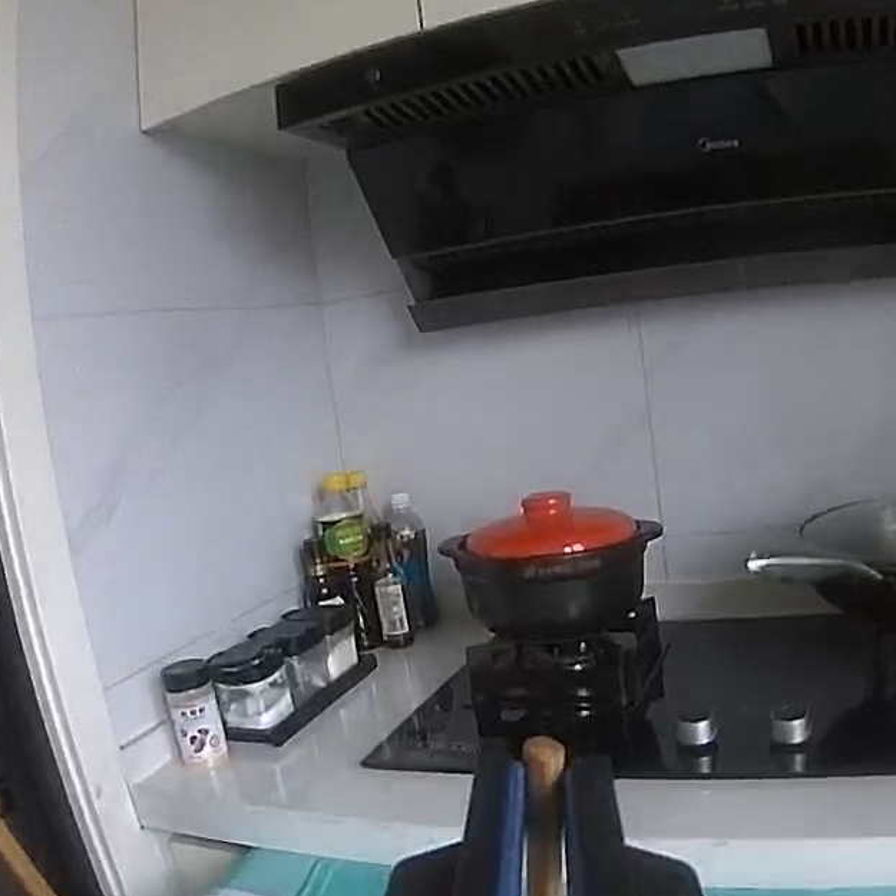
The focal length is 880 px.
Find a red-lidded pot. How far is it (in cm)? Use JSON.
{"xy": [555, 571], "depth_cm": 91.0}
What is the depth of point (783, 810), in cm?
67.6
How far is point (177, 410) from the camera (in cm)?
98.0
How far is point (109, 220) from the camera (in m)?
0.857
